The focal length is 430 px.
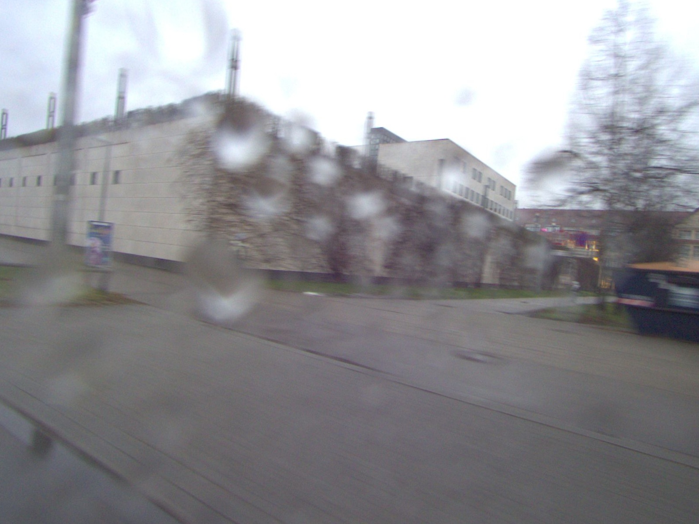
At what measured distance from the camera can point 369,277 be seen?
24.2 m

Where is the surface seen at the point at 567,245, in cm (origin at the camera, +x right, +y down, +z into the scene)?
(798, -60, 1535)

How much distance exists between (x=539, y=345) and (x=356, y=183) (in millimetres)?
16274

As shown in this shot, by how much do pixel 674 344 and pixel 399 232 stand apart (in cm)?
1727

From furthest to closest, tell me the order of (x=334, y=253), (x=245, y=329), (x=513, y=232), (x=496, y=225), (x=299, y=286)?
(x=513, y=232) > (x=496, y=225) > (x=334, y=253) > (x=299, y=286) > (x=245, y=329)

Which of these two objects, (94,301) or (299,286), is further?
(299,286)

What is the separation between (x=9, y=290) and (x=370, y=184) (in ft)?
58.0

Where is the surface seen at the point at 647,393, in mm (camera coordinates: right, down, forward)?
(3711, 1571, 5119)

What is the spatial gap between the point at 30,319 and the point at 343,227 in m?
16.2

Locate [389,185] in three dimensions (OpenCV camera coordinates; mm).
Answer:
(2312, -4248, 25008)

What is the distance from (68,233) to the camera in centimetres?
897

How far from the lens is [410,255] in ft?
90.3

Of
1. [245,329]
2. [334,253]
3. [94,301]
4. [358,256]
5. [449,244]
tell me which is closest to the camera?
[245,329]

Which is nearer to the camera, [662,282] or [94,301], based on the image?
[94,301]

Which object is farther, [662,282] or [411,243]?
[411,243]

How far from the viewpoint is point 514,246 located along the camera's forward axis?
4433 centimetres

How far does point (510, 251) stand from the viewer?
1710 inches

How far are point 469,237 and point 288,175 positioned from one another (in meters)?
20.3

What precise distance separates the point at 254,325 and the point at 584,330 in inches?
359

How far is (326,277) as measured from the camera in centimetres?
2137

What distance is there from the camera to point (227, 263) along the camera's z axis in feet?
44.8

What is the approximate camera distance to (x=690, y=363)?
7.21m

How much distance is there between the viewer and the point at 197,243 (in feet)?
54.2
